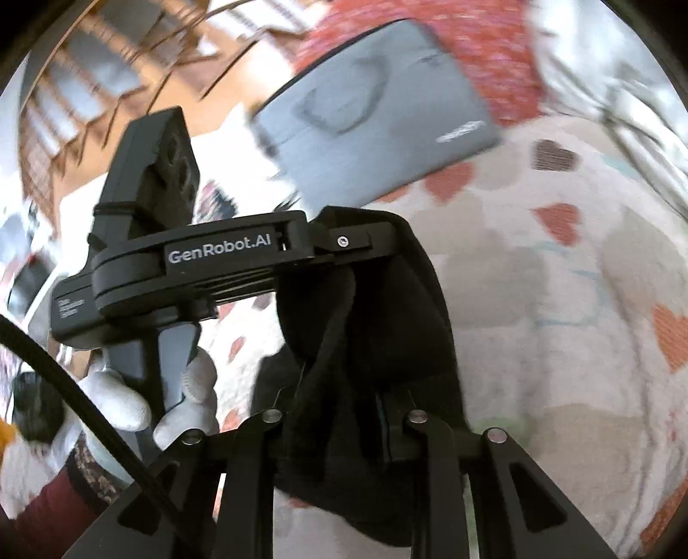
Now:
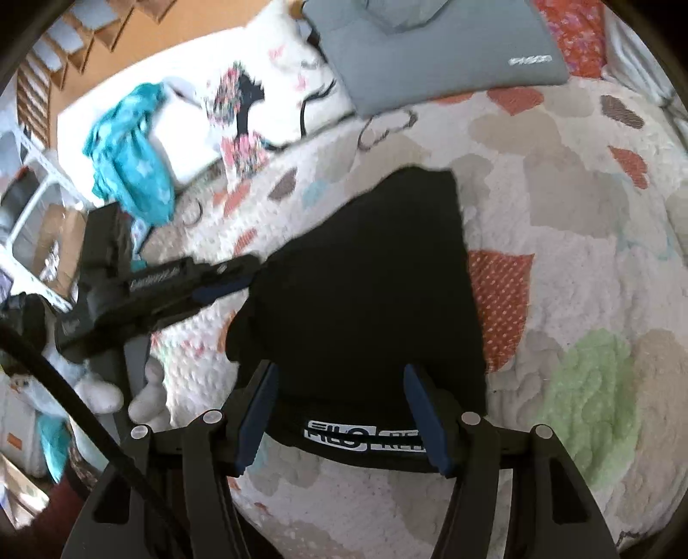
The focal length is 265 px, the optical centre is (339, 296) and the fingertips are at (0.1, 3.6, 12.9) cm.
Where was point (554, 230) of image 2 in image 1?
[466, 330]
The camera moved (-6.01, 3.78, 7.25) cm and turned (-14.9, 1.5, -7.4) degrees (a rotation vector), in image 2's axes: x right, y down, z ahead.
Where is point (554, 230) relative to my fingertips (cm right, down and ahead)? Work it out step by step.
In image 1: (466, 330)
Lens distortion: too large to triangulate
Estimated depth ≈ 14.9 cm
Right of the camera ≈ 16.6 cm
Down from the camera ≈ -5.1 cm
Offset = (right, down, depth) − fingertips = (16.6, -5.1, 14.9) − (0.1, 3.6, 12.9) = (16.5, -8.7, 2.0) cm
Would the fingertips close on that exact spot? no
